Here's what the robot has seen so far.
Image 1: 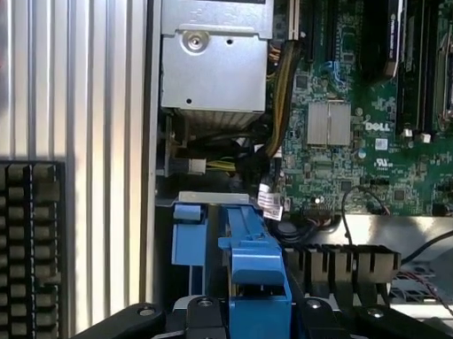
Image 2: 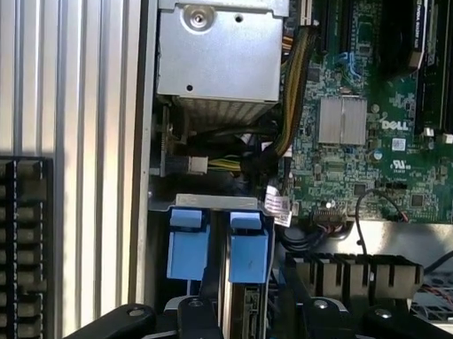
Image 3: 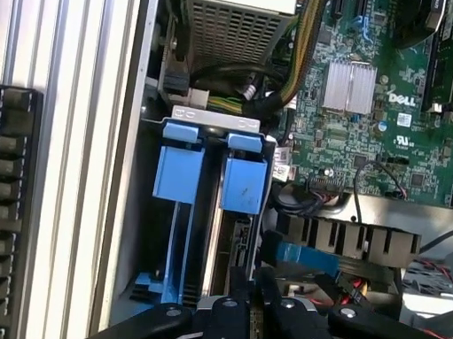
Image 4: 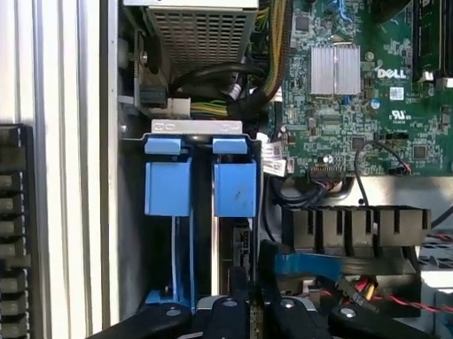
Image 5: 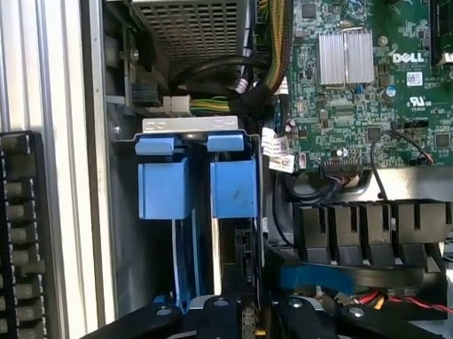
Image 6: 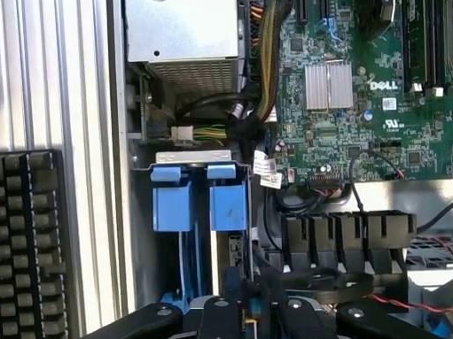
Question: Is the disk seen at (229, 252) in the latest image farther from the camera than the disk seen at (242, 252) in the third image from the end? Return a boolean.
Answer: True

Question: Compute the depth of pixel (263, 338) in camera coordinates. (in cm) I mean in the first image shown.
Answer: 11.6

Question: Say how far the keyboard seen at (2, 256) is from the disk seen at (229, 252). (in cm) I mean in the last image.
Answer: 25.7

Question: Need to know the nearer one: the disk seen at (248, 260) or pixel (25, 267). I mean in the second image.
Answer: disk seen at (248, 260)

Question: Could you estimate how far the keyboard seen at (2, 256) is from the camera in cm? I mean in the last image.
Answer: 33.9

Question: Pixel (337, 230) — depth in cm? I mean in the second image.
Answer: 34.8

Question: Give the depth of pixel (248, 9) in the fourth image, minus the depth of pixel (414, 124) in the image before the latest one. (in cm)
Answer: -12.6

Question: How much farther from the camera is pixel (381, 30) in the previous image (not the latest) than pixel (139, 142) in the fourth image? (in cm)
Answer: 12.3

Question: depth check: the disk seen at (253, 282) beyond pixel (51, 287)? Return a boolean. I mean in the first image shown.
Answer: False

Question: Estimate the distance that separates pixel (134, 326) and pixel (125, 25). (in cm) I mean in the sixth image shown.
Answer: 16.6

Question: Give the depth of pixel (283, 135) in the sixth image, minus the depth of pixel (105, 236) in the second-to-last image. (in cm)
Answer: 19.1

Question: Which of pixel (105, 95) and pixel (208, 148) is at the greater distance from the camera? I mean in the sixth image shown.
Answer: pixel (105, 95)

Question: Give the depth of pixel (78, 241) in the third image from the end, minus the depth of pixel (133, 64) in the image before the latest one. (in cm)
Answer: 14.6

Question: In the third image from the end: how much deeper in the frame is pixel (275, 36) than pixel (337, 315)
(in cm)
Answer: 13.1

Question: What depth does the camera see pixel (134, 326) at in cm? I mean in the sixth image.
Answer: 9.2

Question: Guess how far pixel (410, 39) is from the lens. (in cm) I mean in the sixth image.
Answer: 32.6

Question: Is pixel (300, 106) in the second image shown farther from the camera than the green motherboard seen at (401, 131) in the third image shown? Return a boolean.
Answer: False

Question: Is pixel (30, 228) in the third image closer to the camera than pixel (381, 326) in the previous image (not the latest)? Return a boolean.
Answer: False

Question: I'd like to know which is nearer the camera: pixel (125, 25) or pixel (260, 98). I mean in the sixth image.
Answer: pixel (125, 25)

